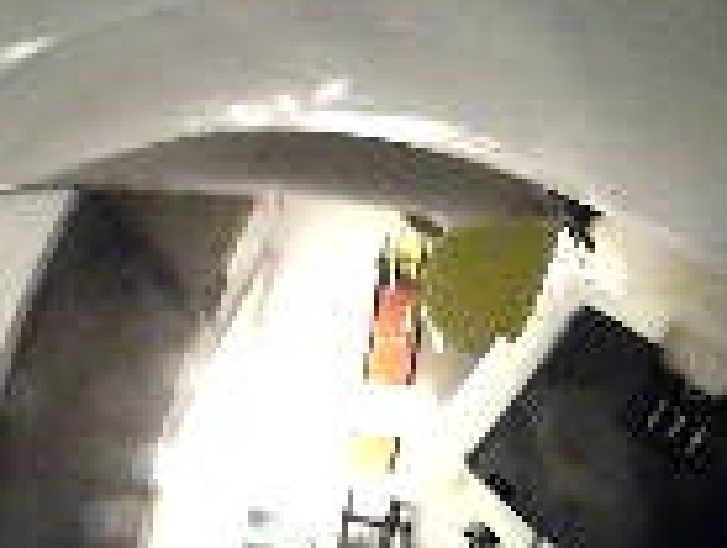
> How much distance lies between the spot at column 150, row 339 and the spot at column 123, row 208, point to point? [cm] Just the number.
86
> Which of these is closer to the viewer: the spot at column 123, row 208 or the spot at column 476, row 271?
spot at column 476, row 271
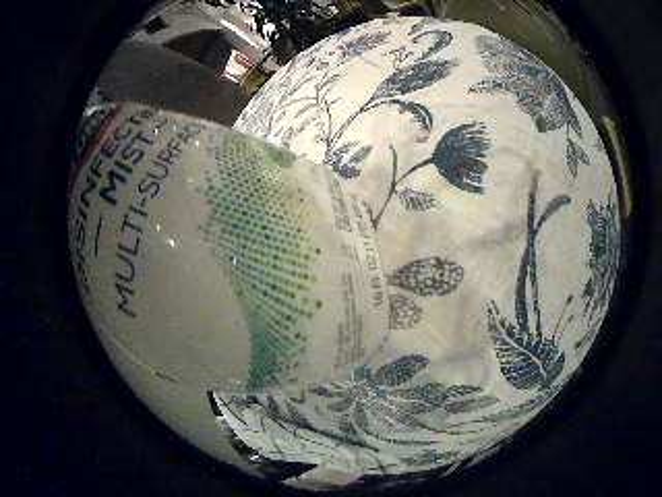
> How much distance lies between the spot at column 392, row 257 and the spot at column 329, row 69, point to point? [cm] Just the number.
22
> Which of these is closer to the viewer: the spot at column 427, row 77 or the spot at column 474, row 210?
spot at column 474, row 210
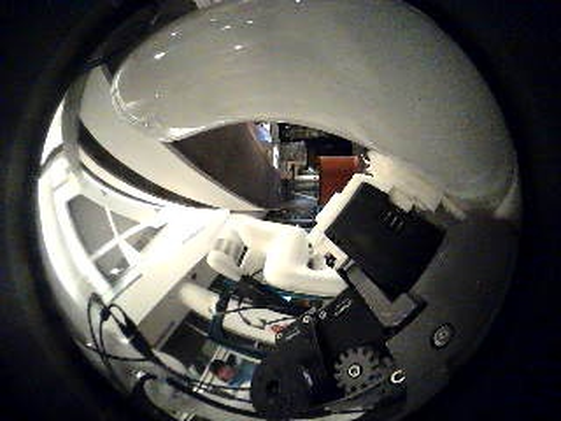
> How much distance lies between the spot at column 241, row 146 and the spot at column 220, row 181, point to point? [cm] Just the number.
93
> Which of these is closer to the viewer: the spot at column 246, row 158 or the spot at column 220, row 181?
spot at column 220, row 181
